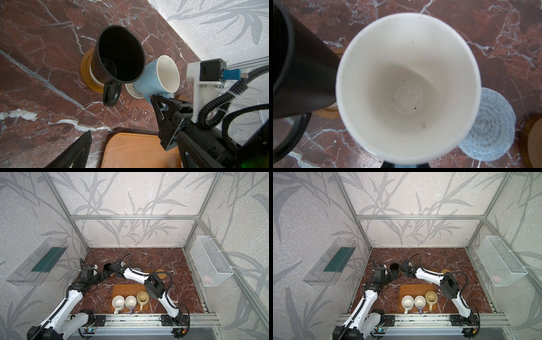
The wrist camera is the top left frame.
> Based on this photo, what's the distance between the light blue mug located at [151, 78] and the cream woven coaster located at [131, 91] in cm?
9 centimetres.
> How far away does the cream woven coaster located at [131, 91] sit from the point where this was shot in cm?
27 centimetres.
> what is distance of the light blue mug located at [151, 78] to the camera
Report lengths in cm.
21 centimetres.
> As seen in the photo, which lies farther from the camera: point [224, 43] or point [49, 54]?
Point [224, 43].
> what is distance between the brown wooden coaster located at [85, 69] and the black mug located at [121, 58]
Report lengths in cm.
8 centimetres.
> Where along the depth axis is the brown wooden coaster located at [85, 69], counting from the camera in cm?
21 centimetres.
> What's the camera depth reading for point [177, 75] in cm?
24 centimetres.
